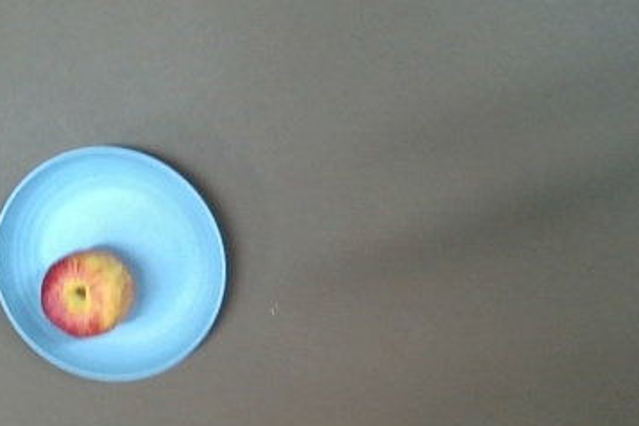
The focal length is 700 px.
Judging by the image, how wide do you think the apple at (86,287) is?
2.9in
What's the camera's distance to the blue plate at (111,197)?
23.3in
What's the camera depth reading for the apple at (86,287)?
21.8in
